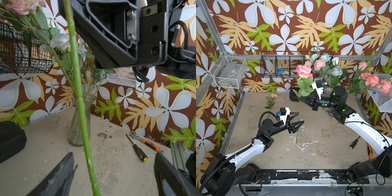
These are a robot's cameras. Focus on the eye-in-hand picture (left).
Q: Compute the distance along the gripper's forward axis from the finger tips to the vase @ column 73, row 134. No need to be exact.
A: 30 centimeters
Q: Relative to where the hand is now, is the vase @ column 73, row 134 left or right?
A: left
